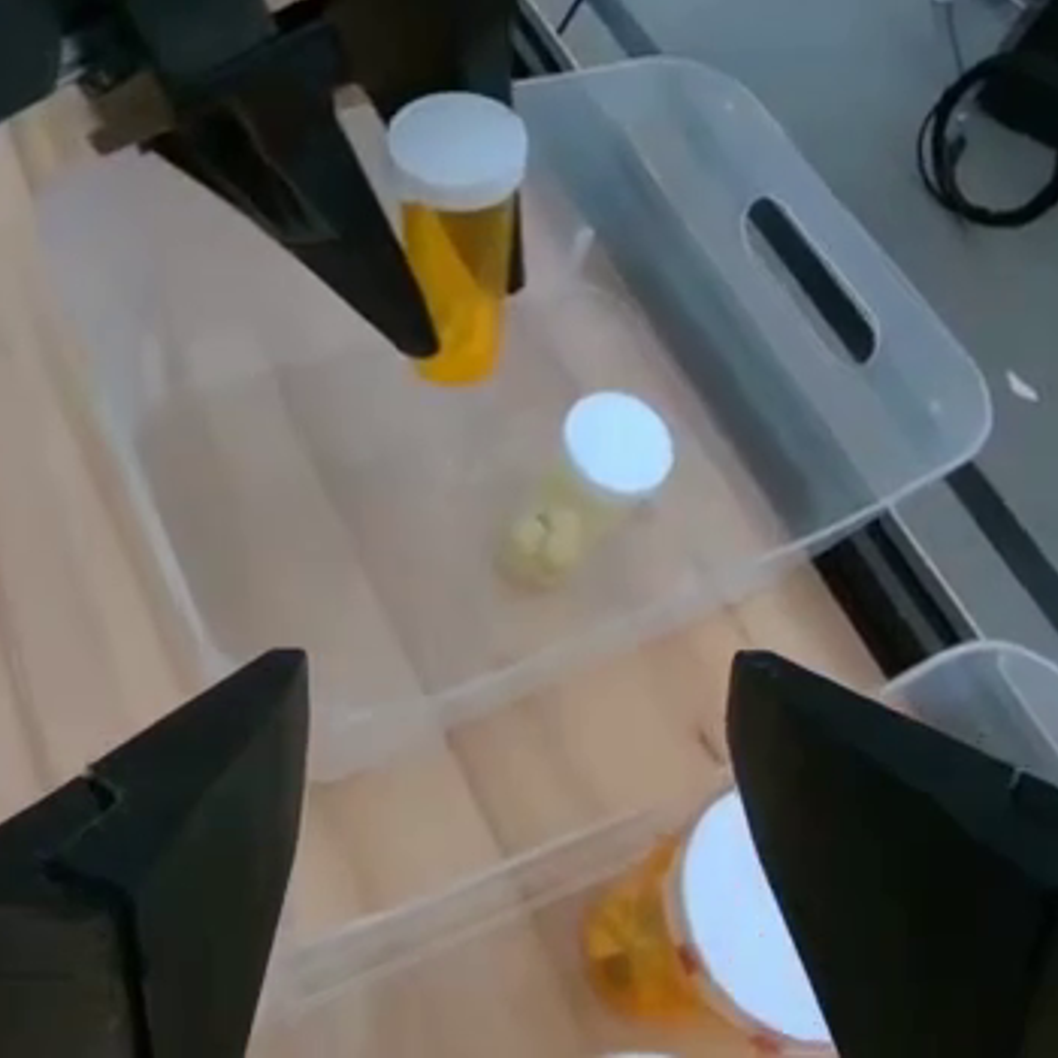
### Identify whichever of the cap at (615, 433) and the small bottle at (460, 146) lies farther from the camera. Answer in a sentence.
It would be the cap.

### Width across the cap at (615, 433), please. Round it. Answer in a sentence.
My estimate is 0.03 m.

